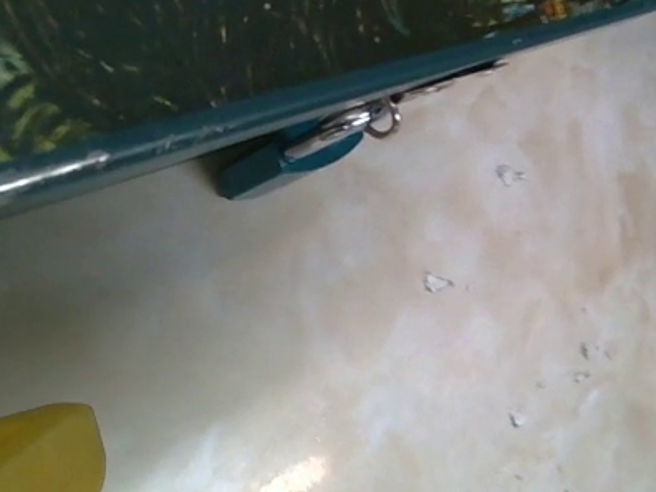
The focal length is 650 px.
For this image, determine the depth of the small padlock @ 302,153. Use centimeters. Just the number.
12.8
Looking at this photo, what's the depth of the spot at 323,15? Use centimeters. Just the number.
7.5
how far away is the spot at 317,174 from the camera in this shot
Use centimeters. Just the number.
16.7
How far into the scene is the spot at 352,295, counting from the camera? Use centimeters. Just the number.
17.0
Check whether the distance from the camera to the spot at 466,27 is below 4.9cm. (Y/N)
N
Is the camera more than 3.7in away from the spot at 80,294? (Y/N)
Y
